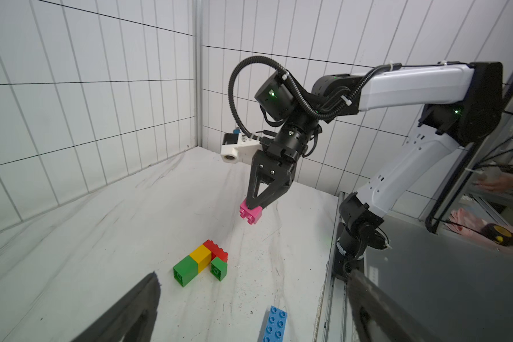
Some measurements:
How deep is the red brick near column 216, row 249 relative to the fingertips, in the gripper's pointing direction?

10.0 in

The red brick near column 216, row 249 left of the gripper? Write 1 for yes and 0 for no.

1

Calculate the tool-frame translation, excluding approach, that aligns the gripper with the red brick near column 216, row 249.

left 2.6 in, down 10.2 in

